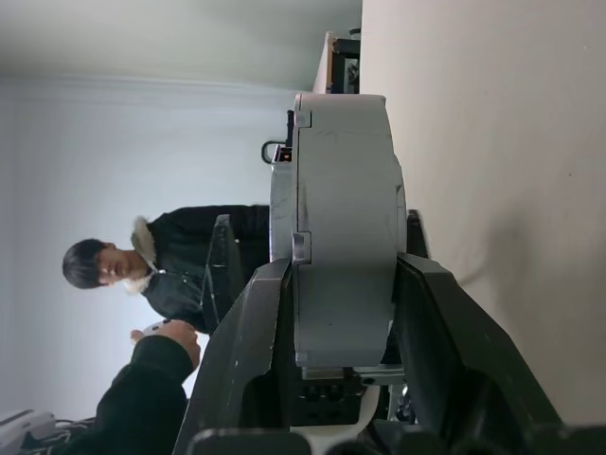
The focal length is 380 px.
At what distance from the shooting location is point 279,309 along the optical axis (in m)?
0.071

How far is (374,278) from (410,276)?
0.011 metres

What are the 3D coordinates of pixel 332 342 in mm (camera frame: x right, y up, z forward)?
(9, -30, 98)

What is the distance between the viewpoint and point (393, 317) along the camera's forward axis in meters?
0.094

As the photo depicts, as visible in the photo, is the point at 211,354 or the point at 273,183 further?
the point at 273,183

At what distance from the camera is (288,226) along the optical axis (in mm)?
96

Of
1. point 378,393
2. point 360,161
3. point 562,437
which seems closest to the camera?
point 562,437

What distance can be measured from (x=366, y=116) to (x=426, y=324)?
5.9 cm

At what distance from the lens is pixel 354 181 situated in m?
0.094

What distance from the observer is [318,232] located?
90 millimetres

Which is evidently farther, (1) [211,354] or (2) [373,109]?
(2) [373,109]

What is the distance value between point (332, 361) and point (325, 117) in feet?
0.225

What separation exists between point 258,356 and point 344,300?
1.43 inches

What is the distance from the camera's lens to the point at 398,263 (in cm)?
8.8

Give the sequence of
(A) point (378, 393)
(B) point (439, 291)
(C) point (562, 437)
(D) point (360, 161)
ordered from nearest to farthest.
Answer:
(C) point (562, 437), (B) point (439, 291), (D) point (360, 161), (A) point (378, 393)

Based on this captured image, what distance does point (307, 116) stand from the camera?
104 millimetres

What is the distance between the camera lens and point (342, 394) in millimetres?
180

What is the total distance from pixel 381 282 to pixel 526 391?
3.8cm

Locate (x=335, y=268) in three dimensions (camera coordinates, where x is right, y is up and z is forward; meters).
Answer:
(0.009, -0.010, 0.089)

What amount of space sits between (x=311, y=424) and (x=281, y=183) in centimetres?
14.0

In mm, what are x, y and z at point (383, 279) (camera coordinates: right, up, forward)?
(21, -12, 90)

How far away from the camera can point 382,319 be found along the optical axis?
95mm

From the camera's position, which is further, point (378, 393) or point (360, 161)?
point (378, 393)
